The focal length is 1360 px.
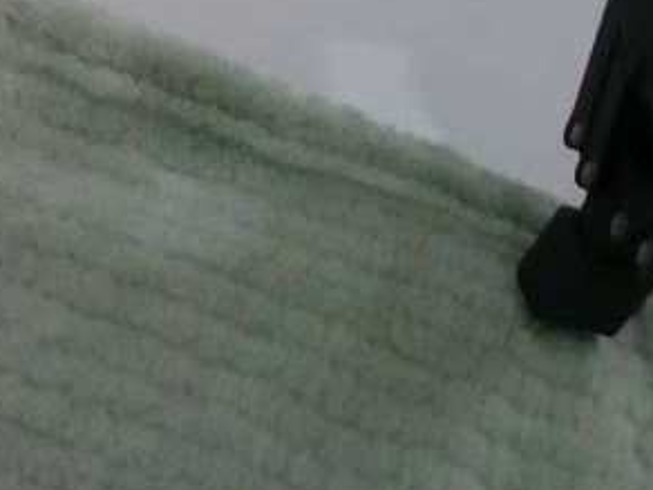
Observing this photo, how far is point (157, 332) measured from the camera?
0.849 ft

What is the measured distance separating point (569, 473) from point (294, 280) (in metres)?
0.07

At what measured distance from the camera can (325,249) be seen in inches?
10.94

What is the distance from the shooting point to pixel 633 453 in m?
0.26

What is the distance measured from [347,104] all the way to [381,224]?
0.126ft

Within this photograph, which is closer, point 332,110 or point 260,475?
point 260,475

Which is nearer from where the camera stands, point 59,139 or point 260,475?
point 260,475

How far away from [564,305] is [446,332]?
23 millimetres

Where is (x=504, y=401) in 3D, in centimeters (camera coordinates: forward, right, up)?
(25.8, 3.4, -3.0)

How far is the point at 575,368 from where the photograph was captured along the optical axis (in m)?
0.27

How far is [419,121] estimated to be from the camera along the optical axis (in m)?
0.31

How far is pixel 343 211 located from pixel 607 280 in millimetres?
61

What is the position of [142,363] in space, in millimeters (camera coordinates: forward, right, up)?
(254, -35, -22)

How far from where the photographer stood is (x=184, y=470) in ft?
0.79

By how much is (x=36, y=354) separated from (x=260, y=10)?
11.3 centimetres

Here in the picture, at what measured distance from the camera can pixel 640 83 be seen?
236 mm

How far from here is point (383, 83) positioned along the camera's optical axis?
31.6 cm

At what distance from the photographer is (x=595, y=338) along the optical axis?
271 mm

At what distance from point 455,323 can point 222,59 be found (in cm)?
8.0

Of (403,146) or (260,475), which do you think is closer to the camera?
(260,475)

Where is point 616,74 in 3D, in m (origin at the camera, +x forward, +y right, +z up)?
(0.242, 0.050, 0.029)
